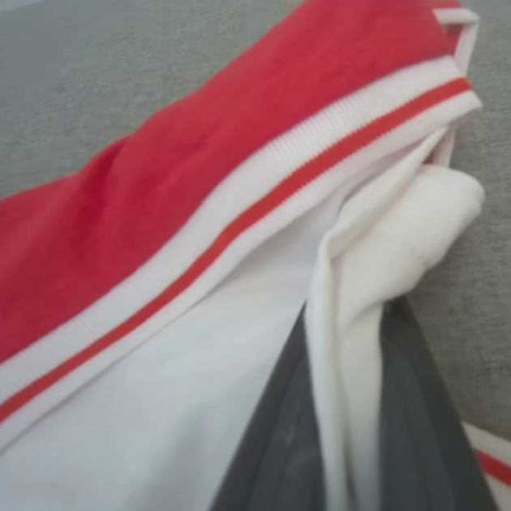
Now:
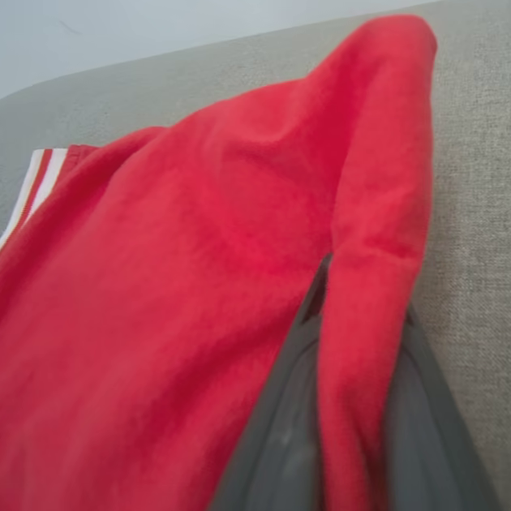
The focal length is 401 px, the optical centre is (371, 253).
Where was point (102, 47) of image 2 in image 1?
out of view
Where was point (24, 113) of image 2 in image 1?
out of view
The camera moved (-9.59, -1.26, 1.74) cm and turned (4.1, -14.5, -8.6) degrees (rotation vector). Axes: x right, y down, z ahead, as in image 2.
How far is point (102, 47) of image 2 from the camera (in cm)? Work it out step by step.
Match in image 1: out of view, so can't triangulate
Depth ≈ 59.9 cm
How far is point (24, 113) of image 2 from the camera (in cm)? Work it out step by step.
Match in image 1: out of view, so can't triangulate
Depth ≈ 34.3 cm
